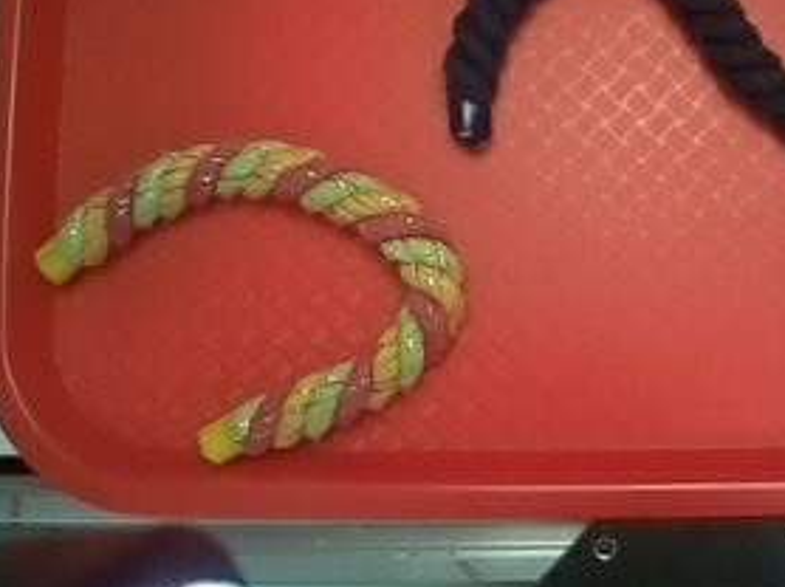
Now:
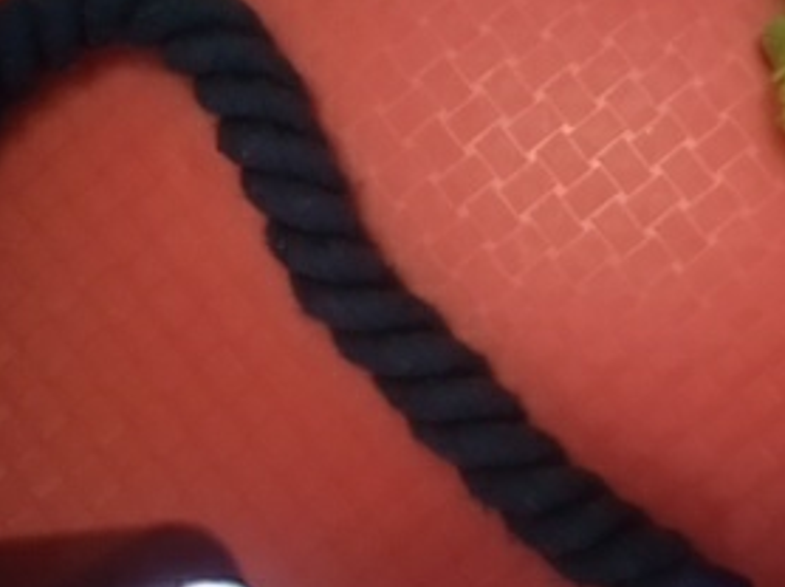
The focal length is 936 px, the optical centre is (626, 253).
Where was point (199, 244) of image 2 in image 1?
[652, 68]
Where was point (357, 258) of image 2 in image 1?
[752, 52]
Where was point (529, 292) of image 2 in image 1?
out of view
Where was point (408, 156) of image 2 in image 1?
[765, 6]
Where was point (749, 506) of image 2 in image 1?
out of view
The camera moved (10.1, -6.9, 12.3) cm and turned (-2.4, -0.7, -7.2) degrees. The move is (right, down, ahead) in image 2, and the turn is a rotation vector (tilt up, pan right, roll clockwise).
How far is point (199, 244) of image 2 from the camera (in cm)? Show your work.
Same point in image 1: (652, 68)
Lens distortion: small
Without the rotation = (652, 68) rotated by (2.4, 0.7, 7.2) degrees = (689, 32)
Parallax in x = 689 - 199 = 490 px
Pixels from centre = 689 - 626 = 63 px
Depth = (focal length * move right - pixels from centre * move ahead) / parallax = (936 * 10.1 - 63 * 12.3) / 490 = (9453.6 - 774.9) / 490 = 8678.7 / 490 = 17.7 cm
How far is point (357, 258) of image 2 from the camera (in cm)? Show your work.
Same point in image 1: (752, 52)
Lens distortion: small
Without the rotation = (752, 52) rotated by (2.4, 0.7, 7.2) degrees = (792, 29)
Parallax in x = 792 - 357 = 435 px
Pixels from centre = 792 - 626 = 166 px
Depth = (focal length * move right - pixels from centre * move ahead) / parallax = (936 * 10.1 - 166 * 12.3) / 435 = (9453.6 - 2041.8) / 435 = 7411.8 / 435 = 17.0 cm
